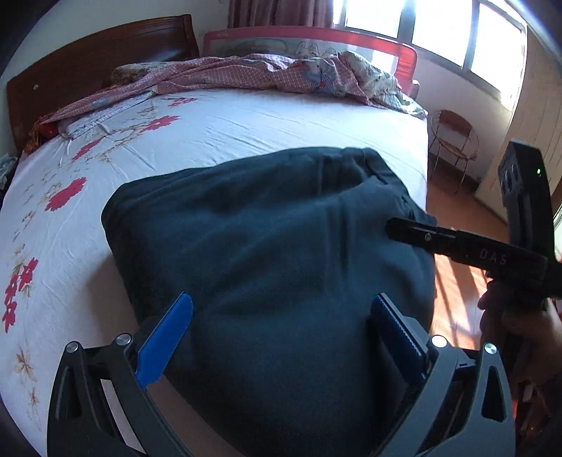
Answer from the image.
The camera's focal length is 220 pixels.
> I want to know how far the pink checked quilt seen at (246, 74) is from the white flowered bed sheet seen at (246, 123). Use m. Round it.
about 0.46m
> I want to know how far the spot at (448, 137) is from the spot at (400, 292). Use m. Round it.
about 1.96m
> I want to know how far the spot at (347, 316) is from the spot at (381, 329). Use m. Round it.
about 0.02m
